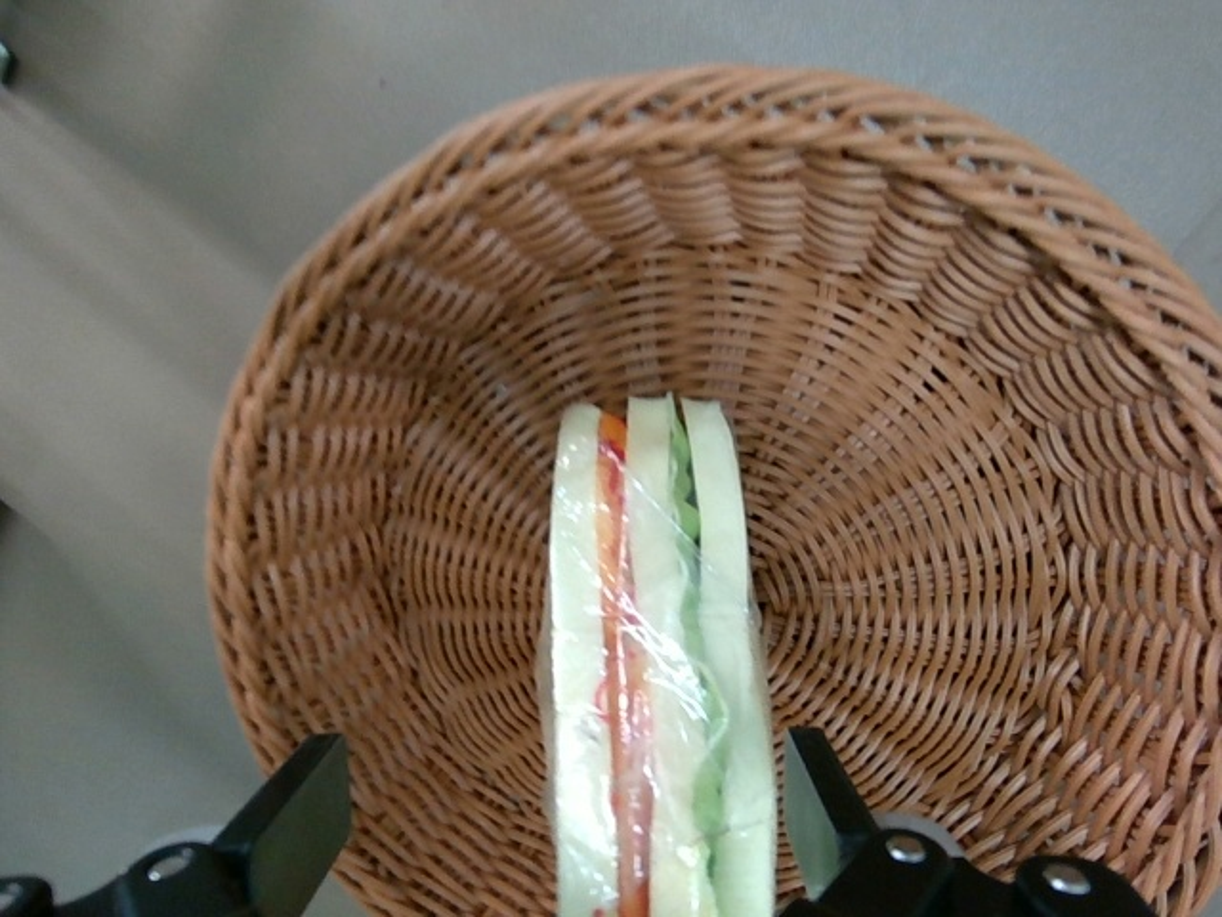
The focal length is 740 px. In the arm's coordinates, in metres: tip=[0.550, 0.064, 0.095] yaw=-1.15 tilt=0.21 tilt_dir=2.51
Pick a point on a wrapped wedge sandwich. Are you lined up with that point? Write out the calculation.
Wrapped wedge sandwich: at (659, 669)
Spot straight below the gripper: (573, 678)
Error right in the image ≈ 0.020 m
Error up in the image ≈ 0.002 m
Image right, in the arm's axes = (cos(yaw), sin(yaw)) = (cos(-1.15), sin(-1.15)) = (0.408, -0.913)
Image up, in the arm's axes = (-sin(yaw), cos(yaw)) = (0.913, 0.408)
Move = error right · image right + error up · image up = 0.020 · (0.408, -0.913) + 0.002 · (0.913, 0.408) = (0.010, -0.017) m
Target = tip + move = (0.550, 0.064) + (0.010, -0.017) = (0.560, 0.047) m
Length of the move = √(0.010² + (-0.017)²) = 0.01972 m
Lined up (within 0.02 m)? 0.01972 < 0.02, so yes
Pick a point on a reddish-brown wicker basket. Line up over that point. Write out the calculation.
Reddish-brown wicker basket: at (953, 440)
Spot straight below the gripper: (573, 678)
Error right in the image ≈ 0.100 m
Error up in the image ≈ 0.042 m
Image right, in the arm's axes = (cos(yaw), sin(yaw)) = (cos(-1.15), sin(-1.15)) = (0.408, -0.913)
Image up, in the arm's axes = (-sin(yaw), cos(yaw)) = (0.913, 0.408)
Move = error right · image right + error up · image up = 0.100 · (0.408, -0.913) + 0.042 · (0.913, 0.408) = (0.079, -0.074) m
Target = tip + move = (0.550, 0.064) + (0.079, -0.074) = (0.629, -0.010) m
Length of the move = √(0.079² + (-0.074)²) = 0.108 m
Lined up before the move (within 0.02 m)? 0.108 ≥ 0.02, so no
